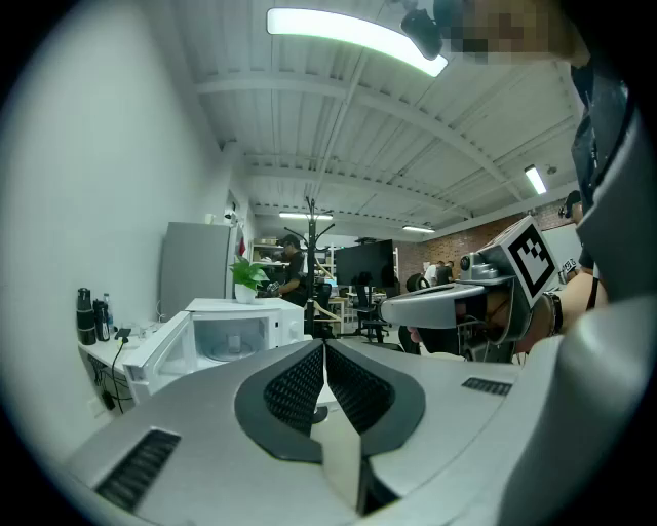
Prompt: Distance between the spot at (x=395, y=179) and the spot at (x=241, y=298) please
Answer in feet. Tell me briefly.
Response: approx 9.8 ft

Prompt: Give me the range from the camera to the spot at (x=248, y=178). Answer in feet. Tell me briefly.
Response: I'd estimate 7.3 ft.

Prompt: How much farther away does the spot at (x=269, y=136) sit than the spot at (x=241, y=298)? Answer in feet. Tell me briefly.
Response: Close to 3.3 ft.

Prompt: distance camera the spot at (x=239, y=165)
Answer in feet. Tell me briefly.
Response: About 5.7 ft from the camera.

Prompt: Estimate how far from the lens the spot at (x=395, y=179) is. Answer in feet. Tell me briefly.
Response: 8.2 ft or so.

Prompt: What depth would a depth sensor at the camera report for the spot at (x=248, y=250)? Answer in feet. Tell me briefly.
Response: 10.7 ft, roughly.

